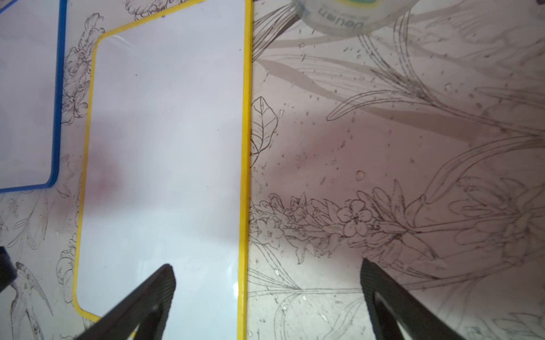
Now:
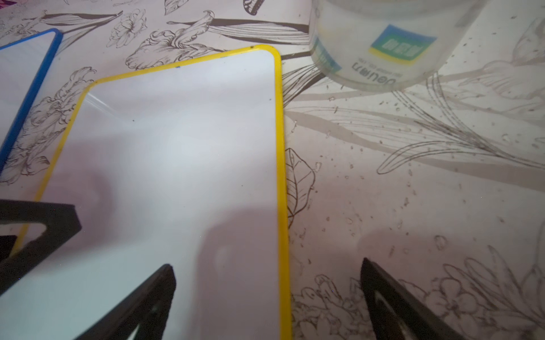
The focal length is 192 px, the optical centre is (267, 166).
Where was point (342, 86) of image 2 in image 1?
[313, 30]
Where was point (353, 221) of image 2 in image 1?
[300, 158]
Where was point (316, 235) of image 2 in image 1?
[273, 167]
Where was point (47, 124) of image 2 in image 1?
[80, 74]
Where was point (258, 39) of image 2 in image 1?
out of view
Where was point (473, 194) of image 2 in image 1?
[398, 139]
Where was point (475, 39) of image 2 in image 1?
out of view
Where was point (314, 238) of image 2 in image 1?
[271, 169]
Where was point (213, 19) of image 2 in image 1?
out of view
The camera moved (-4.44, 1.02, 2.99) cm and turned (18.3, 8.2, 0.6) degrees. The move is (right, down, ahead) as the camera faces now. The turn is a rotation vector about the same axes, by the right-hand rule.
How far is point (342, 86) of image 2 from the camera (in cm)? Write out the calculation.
In image 1: (313, 30)
Lens distortion: small, but non-square pixels can throw off triangulation
Depth: about 14.4 cm
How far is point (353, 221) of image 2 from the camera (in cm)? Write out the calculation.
In image 1: (300, 158)
Lens distortion: small
Without the rotation = (300, 158) rotated by (-18.3, -8.2, -0.6) degrees = (273, 220)
Shift in x = 273 - 353 = -80 px
Pixels from centre = 273 - 267 = 6 px
Depth = (focal length * move right - pixels from centre * move ahead) / shift = (192 * (-4.44) - 6 * 2.99) / (-80) = (-852.48 - 17.94) / (-80) = -870.42 / (-80) = 10.9 cm
